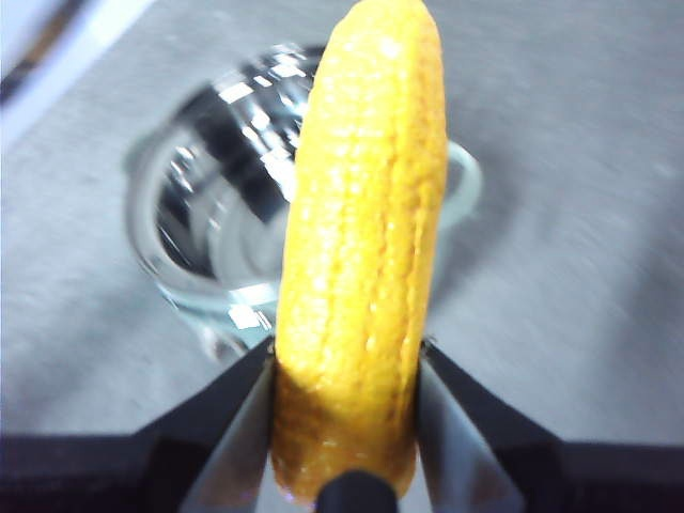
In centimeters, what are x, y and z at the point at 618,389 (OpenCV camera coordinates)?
(18.3, 9.2, 33.1)

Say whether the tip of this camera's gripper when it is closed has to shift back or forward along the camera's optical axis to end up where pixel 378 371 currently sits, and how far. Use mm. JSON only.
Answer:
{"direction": "back", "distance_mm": 29}

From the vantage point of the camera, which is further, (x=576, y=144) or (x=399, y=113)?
(x=576, y=144)

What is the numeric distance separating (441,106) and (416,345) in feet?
0.184

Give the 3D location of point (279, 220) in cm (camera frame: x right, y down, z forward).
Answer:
(-6.8, -3.3, 46.1)

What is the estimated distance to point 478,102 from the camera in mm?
504

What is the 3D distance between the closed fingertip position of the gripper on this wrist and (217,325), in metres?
0.216

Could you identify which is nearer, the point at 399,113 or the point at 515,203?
the point at 399,113

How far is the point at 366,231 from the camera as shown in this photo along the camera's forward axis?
0.104 m

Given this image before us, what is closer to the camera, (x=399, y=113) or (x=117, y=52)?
(x=399, y=113)

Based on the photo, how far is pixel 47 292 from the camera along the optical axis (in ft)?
1.788

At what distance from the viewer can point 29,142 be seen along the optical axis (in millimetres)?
722

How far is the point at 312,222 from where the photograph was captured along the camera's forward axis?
4.21 inches

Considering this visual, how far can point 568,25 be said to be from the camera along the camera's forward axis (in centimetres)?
52.3

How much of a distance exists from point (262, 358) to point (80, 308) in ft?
1.600

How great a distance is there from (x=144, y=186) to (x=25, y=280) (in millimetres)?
289

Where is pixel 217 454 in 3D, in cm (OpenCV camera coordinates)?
(-2.2, 3.3, 7.9)

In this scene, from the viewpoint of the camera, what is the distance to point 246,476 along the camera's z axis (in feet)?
0.319

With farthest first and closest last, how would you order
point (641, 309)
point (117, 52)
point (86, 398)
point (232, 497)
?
1. point (117, 52)
2. point (86, 398)
3. point (641, 309)
4. point (232, 497)

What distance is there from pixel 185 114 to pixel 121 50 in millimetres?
485

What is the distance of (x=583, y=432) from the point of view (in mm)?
324

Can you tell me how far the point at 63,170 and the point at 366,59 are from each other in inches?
26.71

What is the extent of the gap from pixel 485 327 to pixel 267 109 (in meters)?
0.259

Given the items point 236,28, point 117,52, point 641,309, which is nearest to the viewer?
point 641,309

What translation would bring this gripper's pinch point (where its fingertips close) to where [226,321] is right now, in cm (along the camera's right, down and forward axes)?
(-8.3, 1.8, 18.8)

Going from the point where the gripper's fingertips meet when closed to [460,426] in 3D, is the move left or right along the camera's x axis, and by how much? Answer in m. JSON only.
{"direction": "right", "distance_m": 0.021}

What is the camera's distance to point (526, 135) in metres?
0.464
